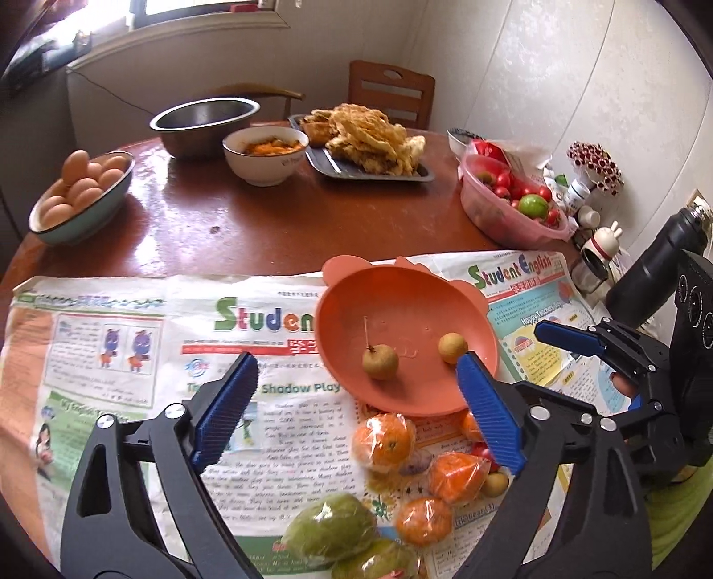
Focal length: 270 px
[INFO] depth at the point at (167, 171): 327 millimetres
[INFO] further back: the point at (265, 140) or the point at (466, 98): the point at (466, 98)
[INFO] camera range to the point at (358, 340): 219 millimetres
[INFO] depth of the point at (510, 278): 317 millimetres
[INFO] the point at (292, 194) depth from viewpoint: 335 millimetres
